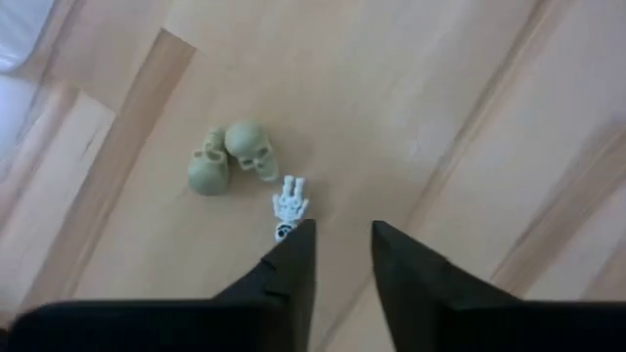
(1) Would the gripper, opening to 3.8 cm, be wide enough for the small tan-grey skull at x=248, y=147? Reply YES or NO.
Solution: YES
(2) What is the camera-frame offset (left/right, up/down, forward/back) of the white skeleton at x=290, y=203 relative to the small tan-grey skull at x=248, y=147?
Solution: Right by 1.9 cm, down by 2.8 cm, forward by 1.4 cm
